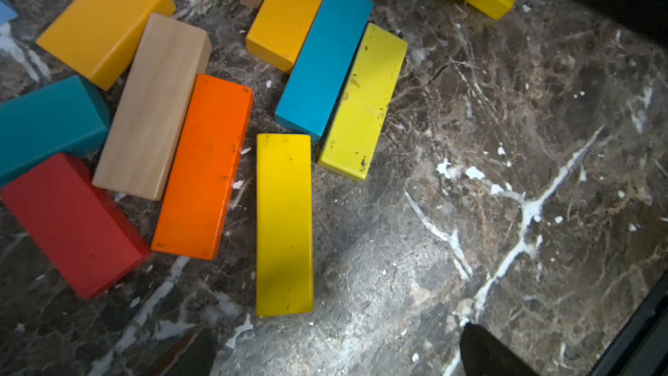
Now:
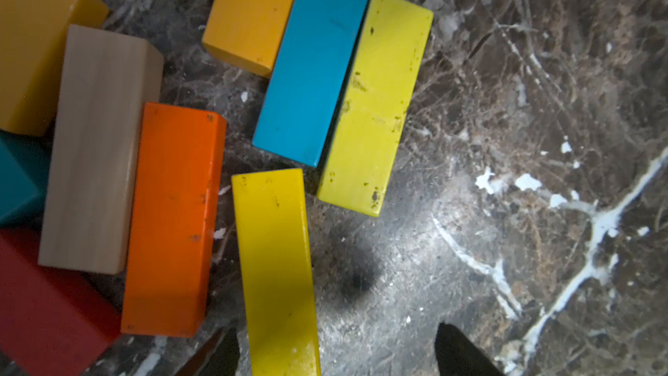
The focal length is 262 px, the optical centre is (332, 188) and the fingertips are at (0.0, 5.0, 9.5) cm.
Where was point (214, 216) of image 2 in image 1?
[237, 168]
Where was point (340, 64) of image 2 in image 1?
[343, 67]
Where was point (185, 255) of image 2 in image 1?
[213, 191]
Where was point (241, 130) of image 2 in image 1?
[263, 107]
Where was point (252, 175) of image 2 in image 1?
[273, 135]
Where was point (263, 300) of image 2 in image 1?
[271, 233]
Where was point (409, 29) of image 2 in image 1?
[391, 50]
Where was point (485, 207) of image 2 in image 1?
[443, 188]
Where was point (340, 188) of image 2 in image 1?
[337, 154]
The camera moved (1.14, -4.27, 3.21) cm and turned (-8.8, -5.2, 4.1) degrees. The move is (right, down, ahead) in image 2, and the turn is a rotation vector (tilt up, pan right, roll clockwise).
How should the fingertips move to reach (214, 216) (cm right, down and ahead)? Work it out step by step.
Same point in image 1: (237, 168)
Lens distortion: small
Corrected for the turn = (237, 168) rotated by (8.8, 5.2, -4.1) degrees = (259, 134)
Parallax in y = 134 − 216 = -82 px
Pixels from centre = 134 − 188 = -54 px
Depth = (focal length × move down − pixels from centre × move ahead) / parallax = (262 × (-4.27) − (-54) × 3.21) / (-82) = (-1118.74 − (-173.34)) / (-82) = -945.4 / (-82) = 11.5 cm
Right of the camera = (x − centre x) × depth / focal length = (214 − 332) × 11.5 / 262 = -5.2 cm
Down from the camera = (y − centre y) × depth / focal length = (216 − 188) × 11.5 / 262 = 1.2 cm
Offset = (right, down, depth) − fingertips = (-5.2, 1.2, 11.5) − (0.0, 5.0, 9.5) = (-5.2, -3.8, 2.0) cm
Would the fingertips close on that exact spot? no
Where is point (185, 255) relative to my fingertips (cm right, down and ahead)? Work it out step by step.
Same point in image 1: (213, 191)
Lens distortion: small
Corrected for the turn = (213, 191) rotated by (8.8, 5.2, -4.1) degrees = (239, 159)
Parallax in y = 159 − 255 = -96 px
Pixels from centre = 159 − 188 = -29 px
Depth = (focal length × move down − pixels from centre × move ahead) / parallax = (262 × (-4.27) − (-29) × 3.21) / (-96) = (-1118.74 − (-93.09)) / (-96) = -1025.65 / (-96) = 10.7 cm
Right of the camera = (x − centre x) × depth / focal length = (185 − 332) × 10.7 / 262 = -6.0 cm
Down from the camera = (y − centre y) × depth / focal length = (255 − 188) × 10.7 / 262 = 2.7 cm
Offset = (right, down, depth) − fingertips = (-6.0, 2.7, 10.7) − (0.0, 5.0, 9.5) = (-6.0, -2.3, 1.2) cm
Would the fingertips close on that exact spot? no
